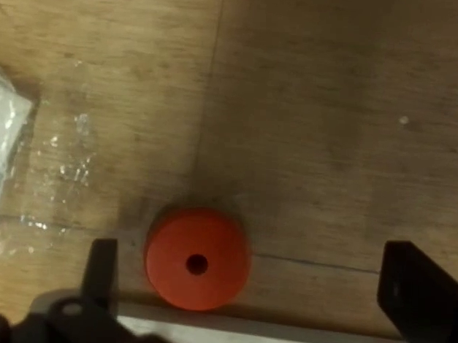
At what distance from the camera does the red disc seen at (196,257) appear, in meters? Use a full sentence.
Relative to the camera, the red disc seen at (196,257) sits at a depth of 0.184 m.
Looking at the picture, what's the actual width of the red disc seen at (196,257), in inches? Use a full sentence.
A grasp on the red disc seen at (196,257) requires a jaw opening of about 1.4 in.
